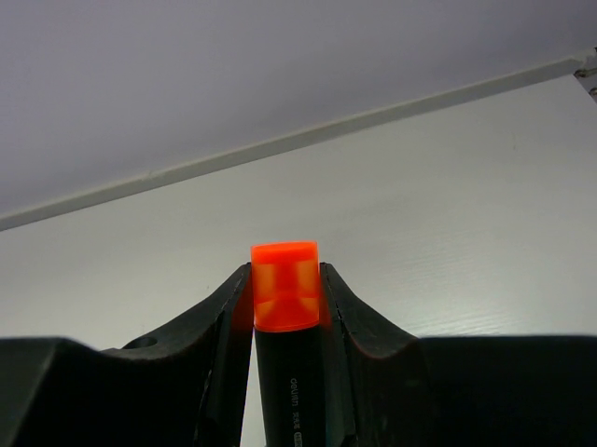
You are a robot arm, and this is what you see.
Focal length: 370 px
Checking: how far is the spot at (105, 337) from my camera right now?
Answer: around 34.6 centimeters
Estimate how far from the lens the spot at (567, 331) is.
Answer: around 24.2 centimeters
Is it the case that the spot at (383, 111) is closer to the camera than the spot at (224, 31)?
Answer: no
